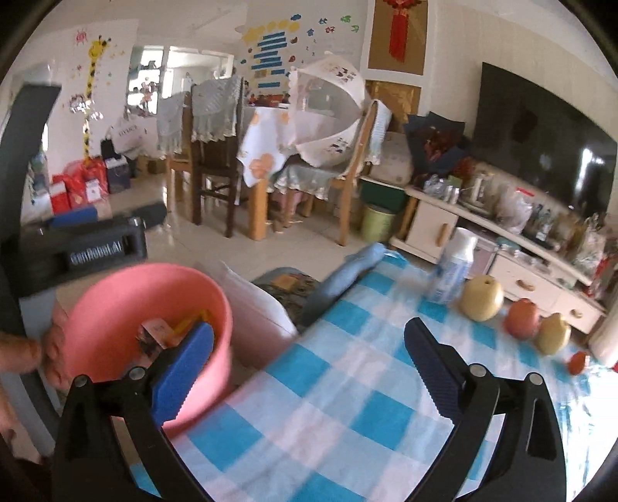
Which is closer to where the photo was taken from, the cushion at (255, 305) or the point at (505, 167)?
A) the point at (505, 167)
B) the cushion at (255, 305)
B
What's the camera depth reading for the white bottle at (452, 270)?
A) 280 centimetres
B) 68 centimetres
C) 138 centimetres
D) 33 centimetres
D
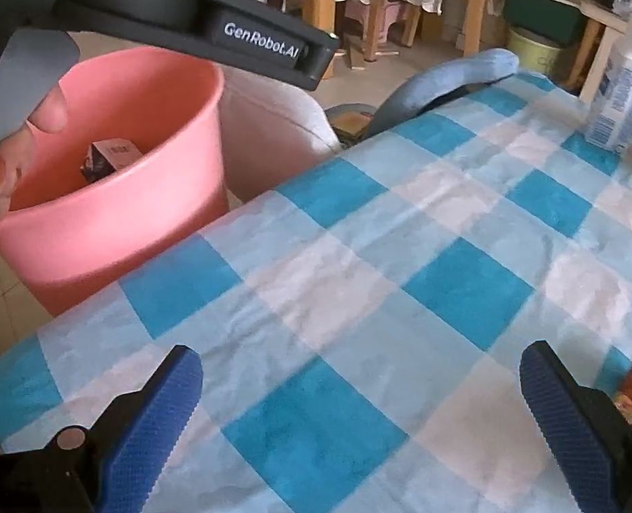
Which is closer to where the photo was taken from, the point at (163, 78) or the table at (363, 299)?
A) the table at (363, 299)
B) the point at (163, 78)
A
What's the camera depth reading for the point at (62, 230)?
A) 58 centimetres
B) 33 centimetres
C) 19 centimetres
D) 11 centimetres
C
